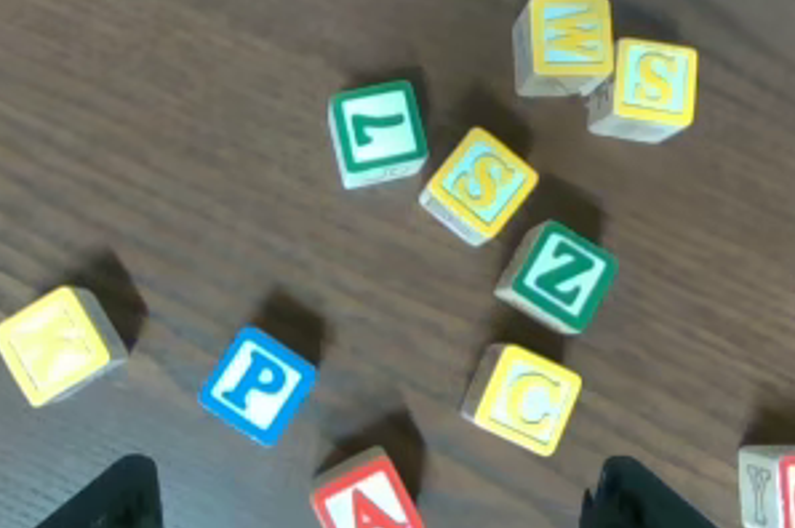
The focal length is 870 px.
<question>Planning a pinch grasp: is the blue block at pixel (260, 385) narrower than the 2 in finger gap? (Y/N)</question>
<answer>Y.</answer>
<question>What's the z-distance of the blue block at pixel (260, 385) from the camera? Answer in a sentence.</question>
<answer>I'd say 11.5 in.</answer>
